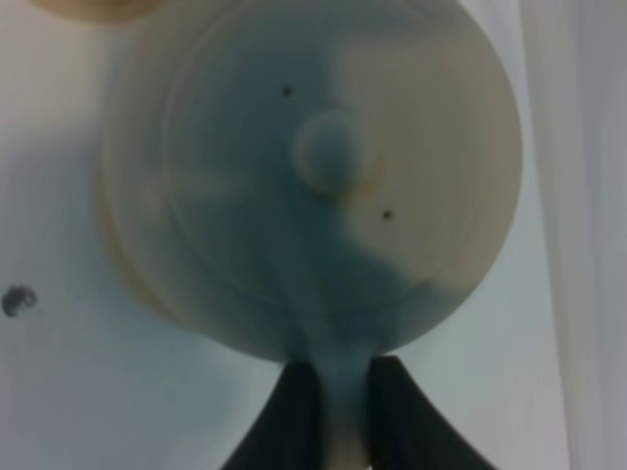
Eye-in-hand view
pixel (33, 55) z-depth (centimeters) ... 17
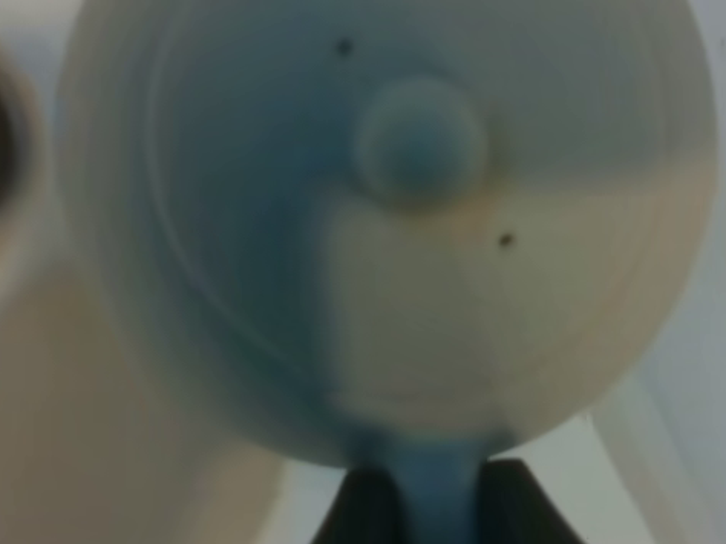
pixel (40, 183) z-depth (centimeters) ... 27
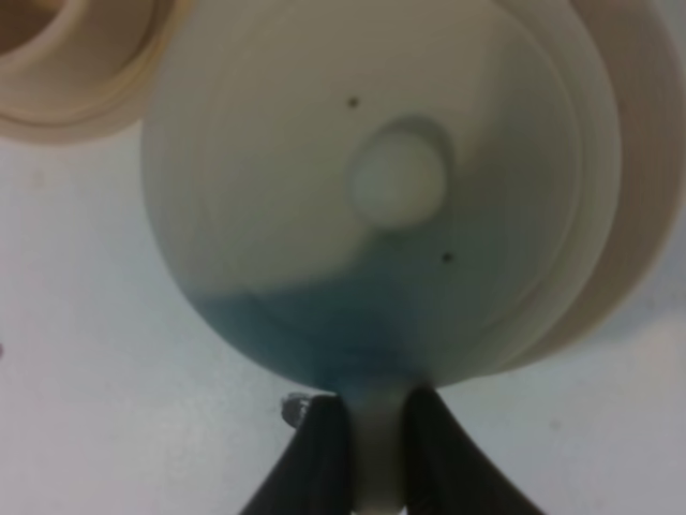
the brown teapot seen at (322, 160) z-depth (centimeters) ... 15
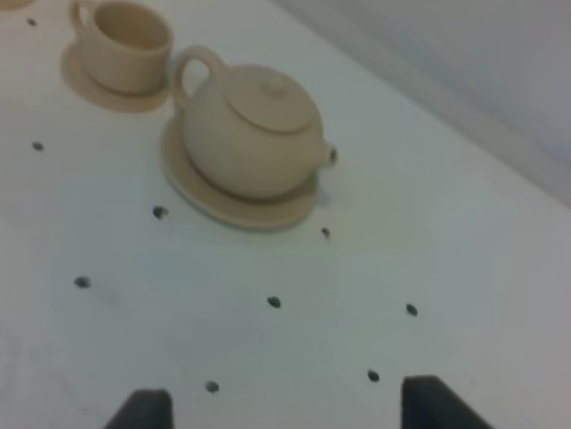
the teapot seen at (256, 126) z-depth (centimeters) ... 41
